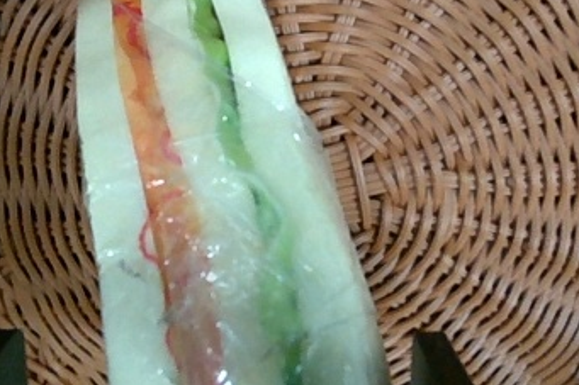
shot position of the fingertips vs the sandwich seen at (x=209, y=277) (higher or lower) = lower
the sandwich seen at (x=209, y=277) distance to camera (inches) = 4.9
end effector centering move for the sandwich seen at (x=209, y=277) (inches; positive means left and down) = [+0.0, -1.2]
